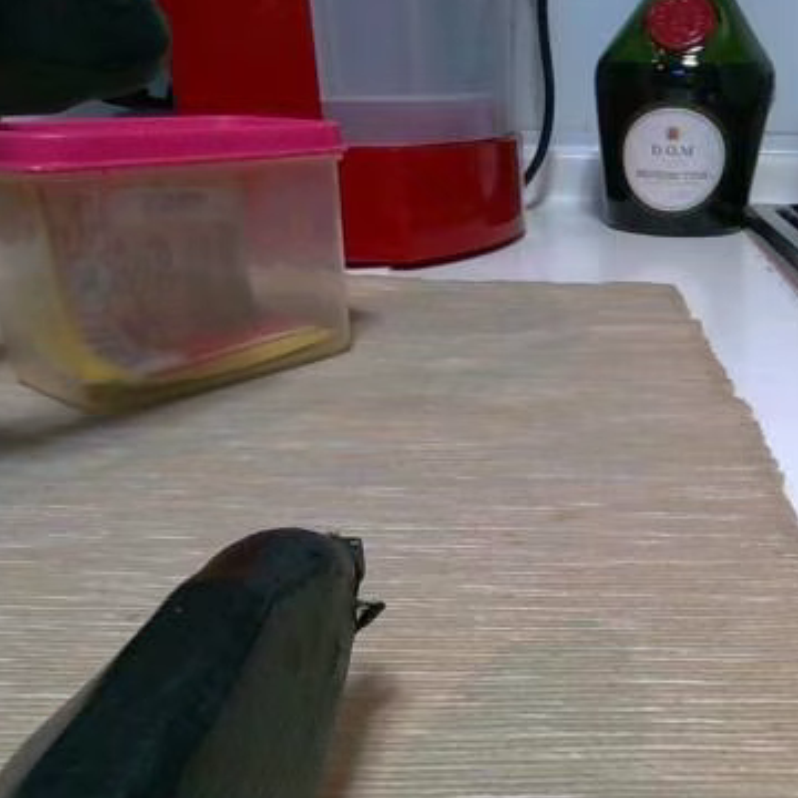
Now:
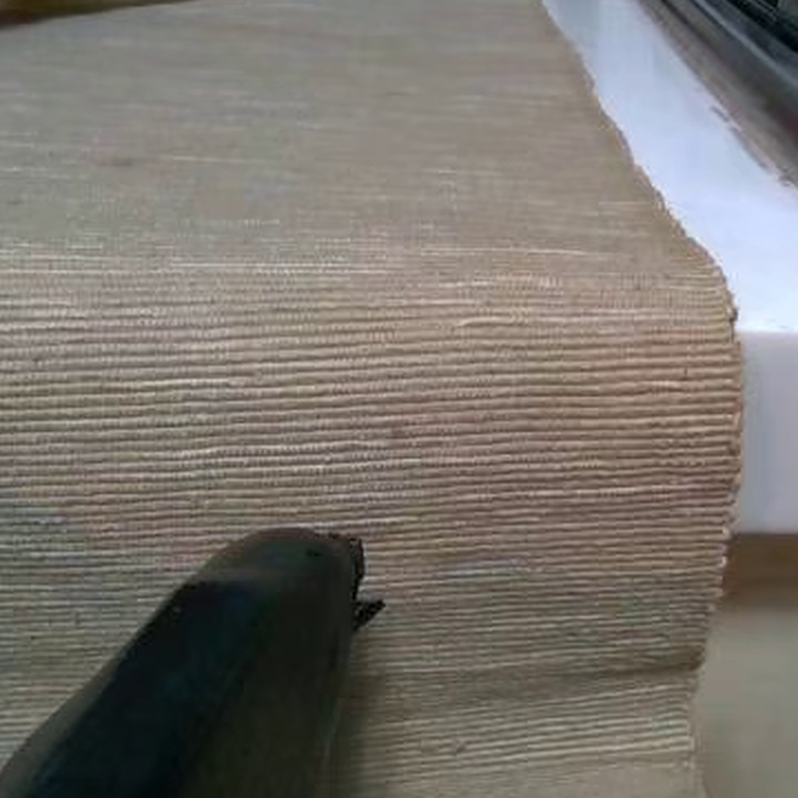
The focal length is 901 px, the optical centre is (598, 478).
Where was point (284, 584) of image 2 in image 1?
on the gripper
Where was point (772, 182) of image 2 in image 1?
out of view
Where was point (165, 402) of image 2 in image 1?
out of view
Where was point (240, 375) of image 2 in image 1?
out of view
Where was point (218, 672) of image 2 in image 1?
on the gripper
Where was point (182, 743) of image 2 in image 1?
on the gripper
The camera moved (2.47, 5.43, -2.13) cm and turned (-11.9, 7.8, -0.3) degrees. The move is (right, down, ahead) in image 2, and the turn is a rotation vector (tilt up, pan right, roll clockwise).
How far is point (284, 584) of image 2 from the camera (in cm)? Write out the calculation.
In image 1: it moves with the camera, so can't triangulate
Depth by eye ≈ 8.1 cm
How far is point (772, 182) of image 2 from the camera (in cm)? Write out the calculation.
In image 1: out of view, so can't triangulate
Depth by eye ≈ 17.4 cm
